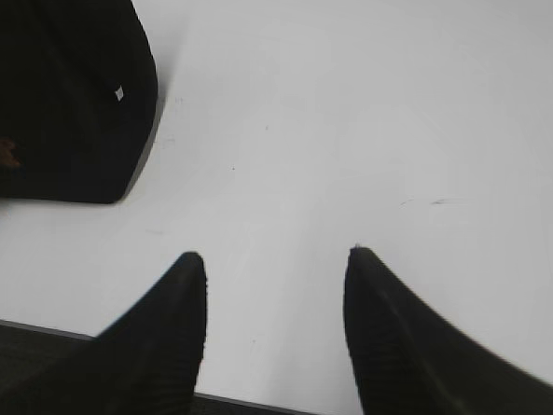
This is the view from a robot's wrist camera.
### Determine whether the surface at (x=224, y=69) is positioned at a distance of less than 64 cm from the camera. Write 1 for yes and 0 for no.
1

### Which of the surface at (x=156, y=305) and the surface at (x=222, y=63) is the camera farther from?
The surface at (x=222, y=63).

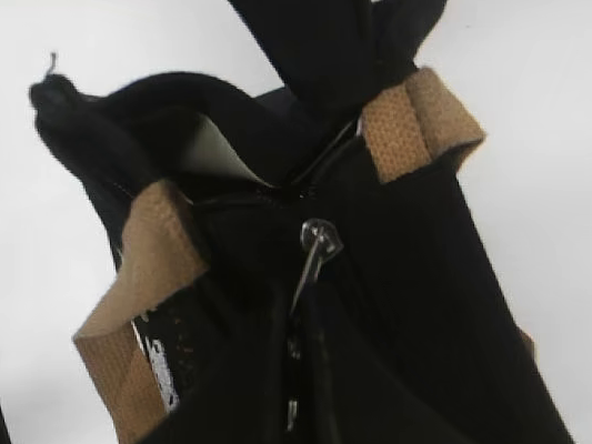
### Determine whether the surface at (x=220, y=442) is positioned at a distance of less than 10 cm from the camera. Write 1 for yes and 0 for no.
1

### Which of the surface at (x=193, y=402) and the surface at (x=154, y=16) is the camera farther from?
The surface at (x=154, y=16).

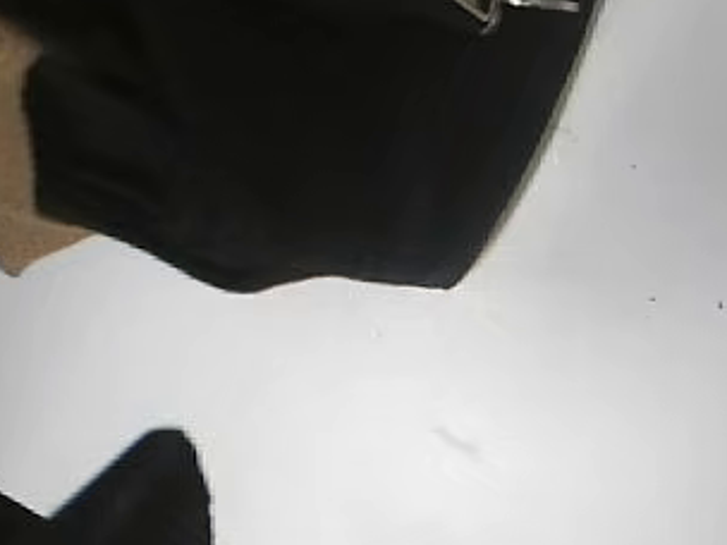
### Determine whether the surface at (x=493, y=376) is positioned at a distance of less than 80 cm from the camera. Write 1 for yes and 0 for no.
1

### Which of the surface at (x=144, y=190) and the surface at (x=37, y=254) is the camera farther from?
The surface at (x=37, y=254).

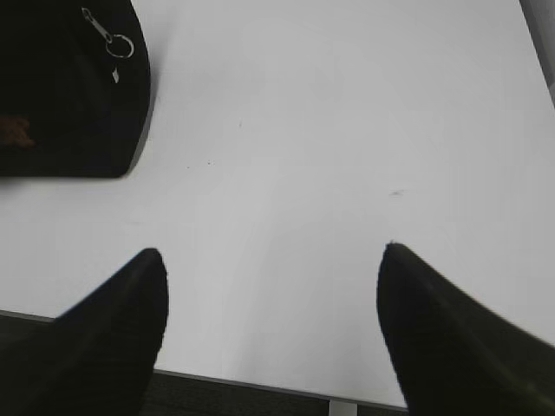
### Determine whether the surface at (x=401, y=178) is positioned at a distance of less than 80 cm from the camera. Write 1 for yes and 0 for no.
1

